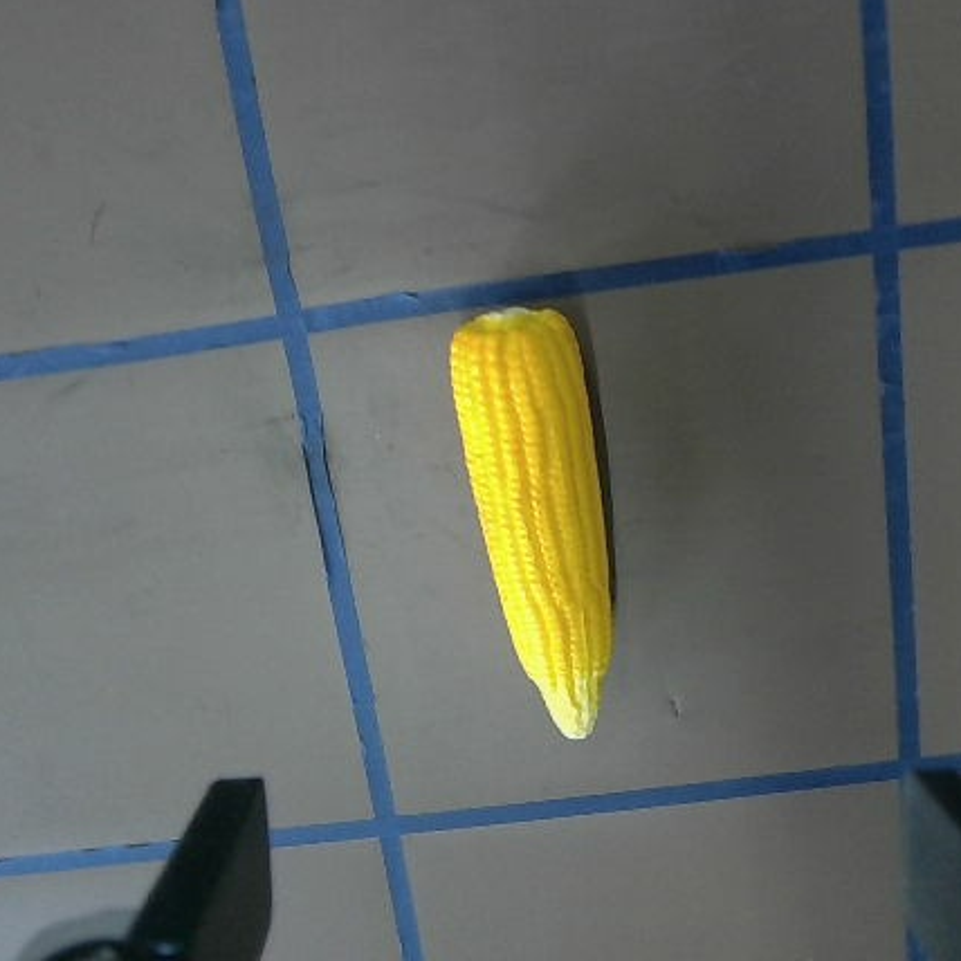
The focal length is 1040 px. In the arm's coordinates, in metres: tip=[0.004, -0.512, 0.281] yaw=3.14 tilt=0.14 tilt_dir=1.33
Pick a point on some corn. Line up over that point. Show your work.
Corn: pixel (517, 371)
Going straight down, the gripper lands at: (549, 429)
Offset right in the image ≈ -0.011 m
Offset up in the image ≈ 0.022 m
Image right, in the arm's axes = (cos(yaw), sin(yaw)) = (cos(3.14), sin(3.14)) = (-1.000, 0.002)
Image up, in the arm's axes = (-sin(yaw), cos(yaw)) = (-0.002, -1.000)
Move = offset right · image right + offset up · image up = -0.011 · (-1.000, 0.002) + 0.022 · (-0.002, -1.000) = (0.011, -0.022) m
Goal = tip + move = (0.004, -0.512) + (0.011, -0.022) = (0.015, -0.534) m
Length of the move = √(0.011² + (-0.022)²) = 0.025 m
Lined up already (within 0.02 m)? 0.025 ≥ 0.02, so no
